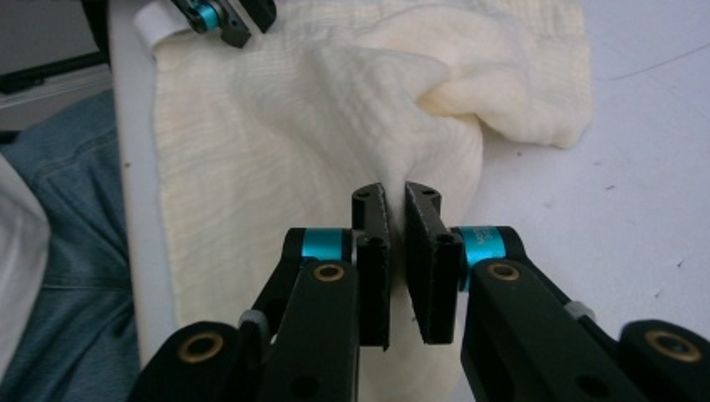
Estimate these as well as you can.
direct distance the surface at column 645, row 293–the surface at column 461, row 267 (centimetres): 11.9
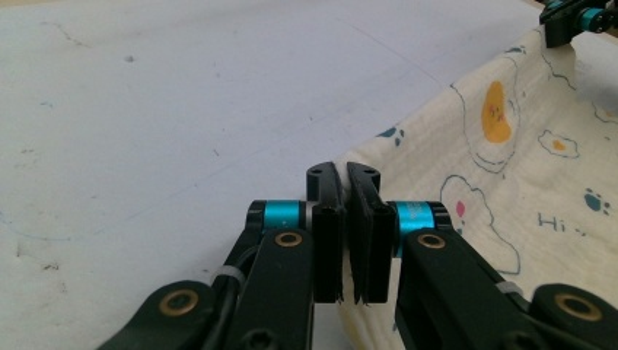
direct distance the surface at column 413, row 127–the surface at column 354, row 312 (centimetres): 9.9
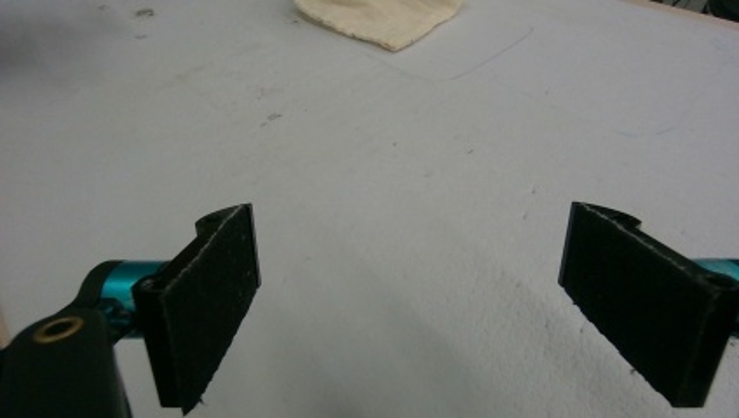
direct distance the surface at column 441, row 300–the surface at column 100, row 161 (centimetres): 21.2
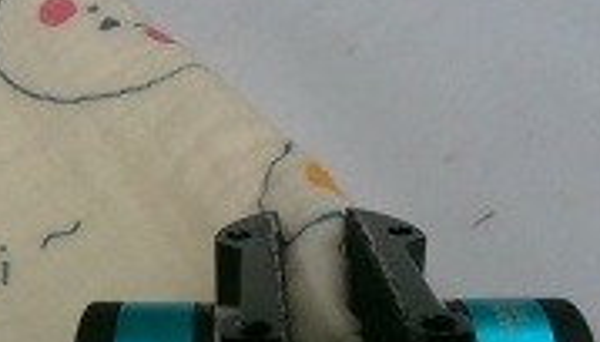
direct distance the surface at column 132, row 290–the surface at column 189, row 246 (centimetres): 1.1
